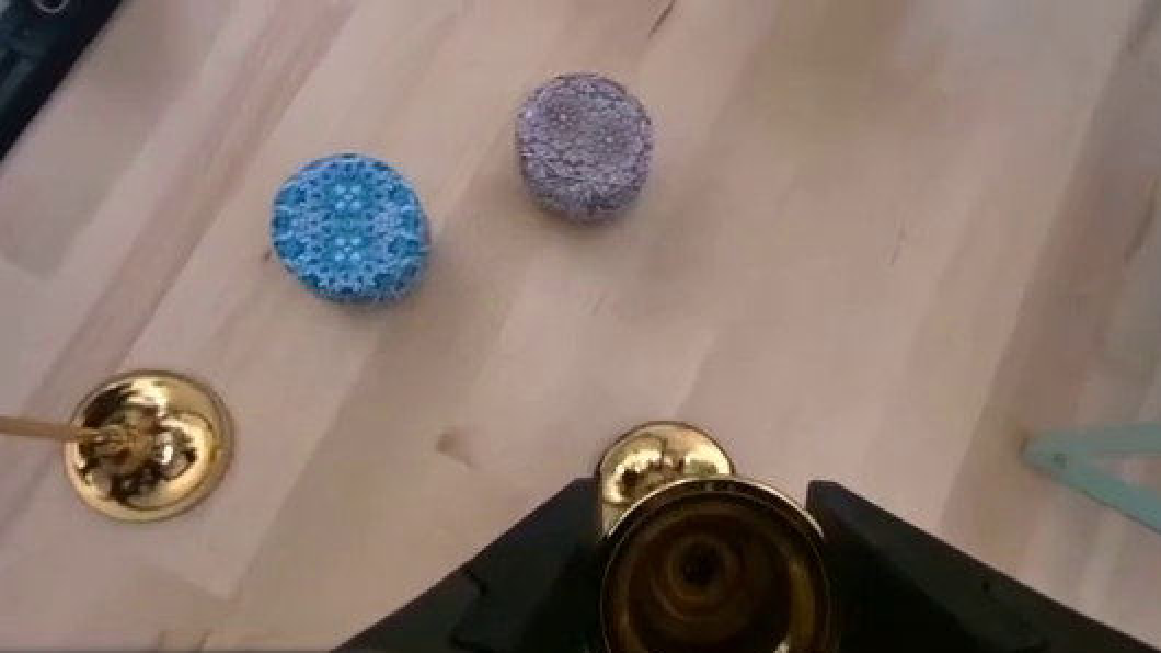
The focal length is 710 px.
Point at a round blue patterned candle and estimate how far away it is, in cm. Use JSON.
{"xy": [349, 222], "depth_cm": 29.9}
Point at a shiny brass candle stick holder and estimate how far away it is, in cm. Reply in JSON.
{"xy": [145, 437], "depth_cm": 30.0}
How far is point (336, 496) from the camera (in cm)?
31.8
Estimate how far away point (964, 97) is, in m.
0.39
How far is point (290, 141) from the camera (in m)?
0.34
